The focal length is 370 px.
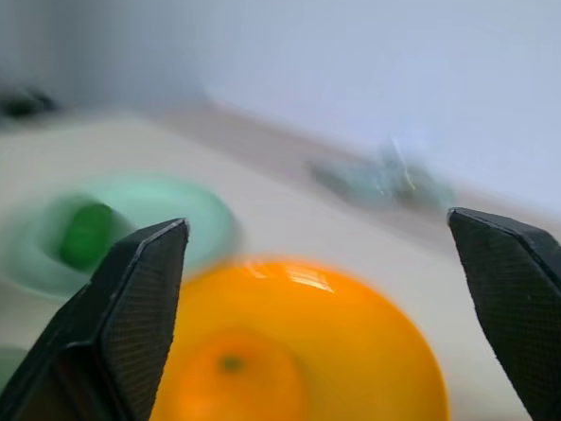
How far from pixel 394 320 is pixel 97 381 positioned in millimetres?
254

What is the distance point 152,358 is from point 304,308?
0.758 feet

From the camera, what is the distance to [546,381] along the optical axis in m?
0.066

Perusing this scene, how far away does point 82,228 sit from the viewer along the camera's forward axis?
1.037ft

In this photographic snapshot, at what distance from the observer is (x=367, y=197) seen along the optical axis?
50.6 cm

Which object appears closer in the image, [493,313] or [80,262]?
[493,313]

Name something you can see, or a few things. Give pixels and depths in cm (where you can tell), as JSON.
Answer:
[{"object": "green fruit", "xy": [86, 233], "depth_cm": 31.4}, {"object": "mint plate", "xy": [186, 216]}]

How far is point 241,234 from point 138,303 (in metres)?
0.326

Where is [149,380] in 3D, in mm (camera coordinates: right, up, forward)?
(-26, -34, 73)

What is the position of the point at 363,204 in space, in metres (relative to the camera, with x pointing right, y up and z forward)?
(0.109, 0.008, 0.489)

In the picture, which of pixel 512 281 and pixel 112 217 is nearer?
pixel 512 281

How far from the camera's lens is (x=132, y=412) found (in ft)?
0.216

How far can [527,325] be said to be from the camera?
0.070 m

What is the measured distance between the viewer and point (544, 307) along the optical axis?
0.065 meters

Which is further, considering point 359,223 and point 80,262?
point 359,223

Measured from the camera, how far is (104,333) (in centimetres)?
5.7

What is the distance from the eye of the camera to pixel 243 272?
31.6 cm

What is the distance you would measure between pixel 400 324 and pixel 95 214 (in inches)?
10.55
